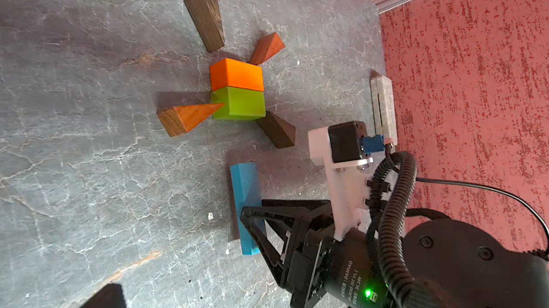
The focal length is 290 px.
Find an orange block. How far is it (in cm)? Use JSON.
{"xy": [236, 75], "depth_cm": 33.1}
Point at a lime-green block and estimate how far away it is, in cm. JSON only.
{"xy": [238, 103], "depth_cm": 32.8}
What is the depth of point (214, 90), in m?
0.333
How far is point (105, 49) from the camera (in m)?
0.254
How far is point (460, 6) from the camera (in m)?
0.785
